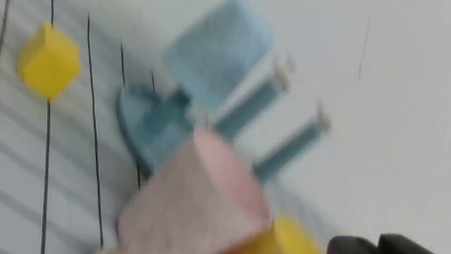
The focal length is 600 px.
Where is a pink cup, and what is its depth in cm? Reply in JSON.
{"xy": [203, 205], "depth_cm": 38.4}
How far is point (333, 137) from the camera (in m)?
0.85
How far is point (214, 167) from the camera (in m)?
0.43
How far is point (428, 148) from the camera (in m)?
0.89
